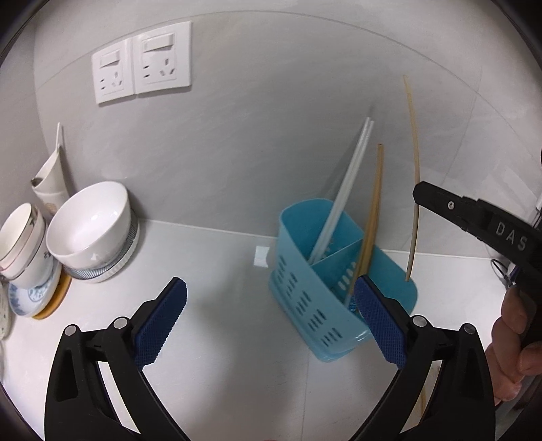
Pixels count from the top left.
what is distance of point (227, 353) to the camera
Measure in mm. Digits only.
217
what depth is point (420, 94) at
Measure in mm. Digits only.
165
Depth of point (278, 202) from the viewer? Measure in mm. Digits only.
305
Which has more distance from the camera: point (396, 70) or point (251, 355)?
point (251, 355)
Check whether point (386, 103) lies at a greater depth than point (182, 326).
no
